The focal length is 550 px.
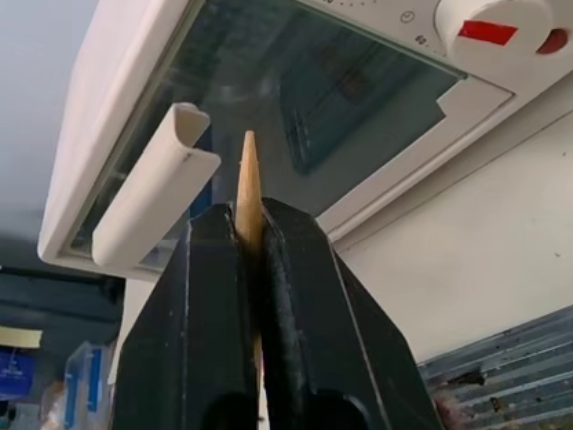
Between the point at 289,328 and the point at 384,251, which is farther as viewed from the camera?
the point at 384,251

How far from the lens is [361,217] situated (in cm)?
35.0

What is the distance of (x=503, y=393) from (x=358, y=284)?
0.215 m

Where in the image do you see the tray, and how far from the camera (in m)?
[558,396], 0.237 m

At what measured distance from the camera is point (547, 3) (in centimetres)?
21.2

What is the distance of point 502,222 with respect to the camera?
0.292 m

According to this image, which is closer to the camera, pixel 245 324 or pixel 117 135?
pixel 245 324

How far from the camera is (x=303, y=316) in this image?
0.066m

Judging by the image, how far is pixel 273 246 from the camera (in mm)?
79

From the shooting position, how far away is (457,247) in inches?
12.36

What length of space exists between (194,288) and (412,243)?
0.955 ft

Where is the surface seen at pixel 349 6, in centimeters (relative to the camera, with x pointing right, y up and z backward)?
(2.4, 8.1, -21.1)

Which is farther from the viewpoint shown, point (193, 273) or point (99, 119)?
point (99, 119)

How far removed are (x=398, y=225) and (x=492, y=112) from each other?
11.5 centimetres

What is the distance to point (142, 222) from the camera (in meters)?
0.272

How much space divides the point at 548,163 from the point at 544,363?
0.093m

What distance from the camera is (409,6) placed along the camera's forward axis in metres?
0.211

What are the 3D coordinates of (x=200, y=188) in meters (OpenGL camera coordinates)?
(-0.040, 0.013, -0.251)
